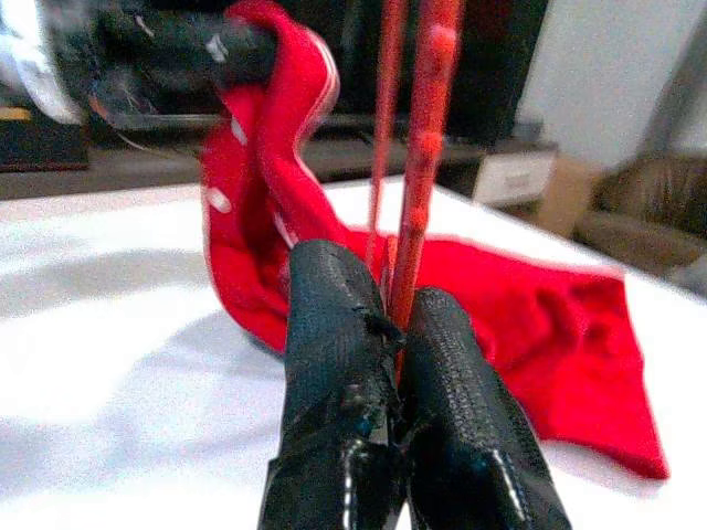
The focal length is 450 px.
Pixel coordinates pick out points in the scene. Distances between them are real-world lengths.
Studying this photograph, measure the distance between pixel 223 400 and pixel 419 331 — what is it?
9.04 inches

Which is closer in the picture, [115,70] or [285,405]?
[285,405]

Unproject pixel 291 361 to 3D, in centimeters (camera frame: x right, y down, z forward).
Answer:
(-0.9, 1.5, 6.6)

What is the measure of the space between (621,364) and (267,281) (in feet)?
0.943

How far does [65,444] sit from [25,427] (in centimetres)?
2.7

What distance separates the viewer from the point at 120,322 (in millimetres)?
319

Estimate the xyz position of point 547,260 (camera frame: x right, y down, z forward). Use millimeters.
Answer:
(241, -1, 562)

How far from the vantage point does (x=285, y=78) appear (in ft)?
0.782

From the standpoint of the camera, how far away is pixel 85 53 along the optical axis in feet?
0.755

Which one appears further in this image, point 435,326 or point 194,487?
point 194,487

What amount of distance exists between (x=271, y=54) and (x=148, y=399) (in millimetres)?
209

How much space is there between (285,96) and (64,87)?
0.115 m

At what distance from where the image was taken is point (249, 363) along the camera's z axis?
0.985 feet

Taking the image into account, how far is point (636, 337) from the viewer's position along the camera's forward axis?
0.412 metres

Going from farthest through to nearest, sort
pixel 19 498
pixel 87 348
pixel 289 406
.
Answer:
pixel 87 348, pixel 19 498, pixel 289 406

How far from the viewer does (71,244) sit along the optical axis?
402 mm

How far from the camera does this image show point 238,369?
294mm

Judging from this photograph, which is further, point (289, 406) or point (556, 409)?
point (556, 409)

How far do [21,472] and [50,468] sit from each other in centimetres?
1.2

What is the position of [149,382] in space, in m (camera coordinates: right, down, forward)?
(-0.125, 0.075, 0.276)

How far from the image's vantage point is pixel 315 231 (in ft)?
0.860

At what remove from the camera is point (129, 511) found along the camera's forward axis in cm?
21.1

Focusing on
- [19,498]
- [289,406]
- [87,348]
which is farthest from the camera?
[87,348]
